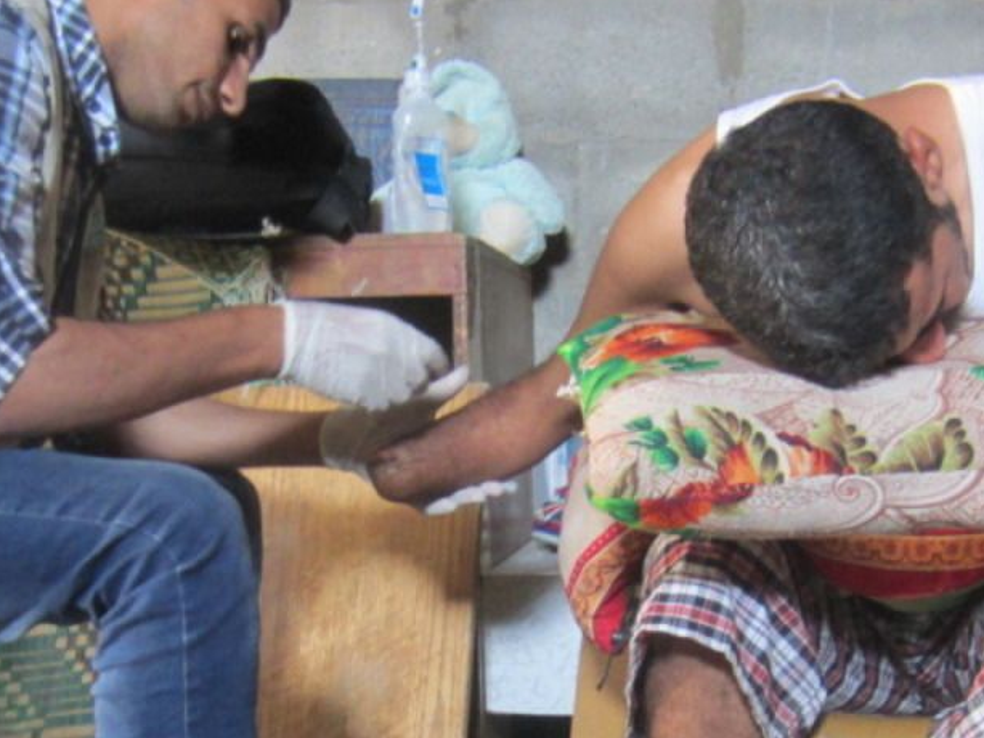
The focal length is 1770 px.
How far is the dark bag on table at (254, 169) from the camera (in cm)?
225.6
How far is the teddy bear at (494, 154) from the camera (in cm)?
261.7
